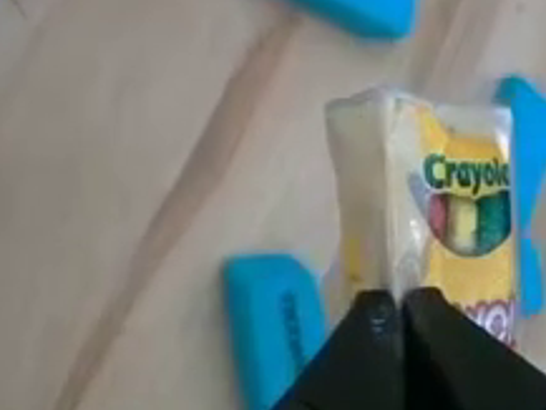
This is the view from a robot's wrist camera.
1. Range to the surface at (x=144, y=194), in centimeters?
~19 centimeters
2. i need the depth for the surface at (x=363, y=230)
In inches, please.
~4 inches
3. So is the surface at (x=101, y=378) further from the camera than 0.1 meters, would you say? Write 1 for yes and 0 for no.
1
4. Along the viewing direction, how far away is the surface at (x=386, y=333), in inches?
~4 inches
